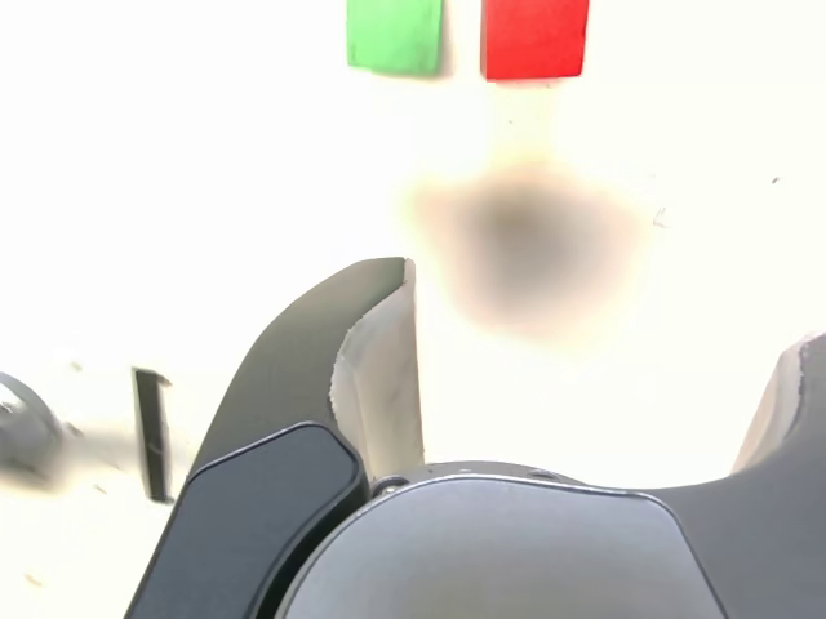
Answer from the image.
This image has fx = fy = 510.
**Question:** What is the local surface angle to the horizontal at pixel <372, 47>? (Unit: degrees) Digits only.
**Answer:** 2

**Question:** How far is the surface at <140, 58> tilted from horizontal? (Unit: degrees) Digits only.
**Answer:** 0

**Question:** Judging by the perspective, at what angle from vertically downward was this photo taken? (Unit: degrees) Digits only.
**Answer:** 31

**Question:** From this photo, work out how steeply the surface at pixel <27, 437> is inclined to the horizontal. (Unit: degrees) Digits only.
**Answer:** 33

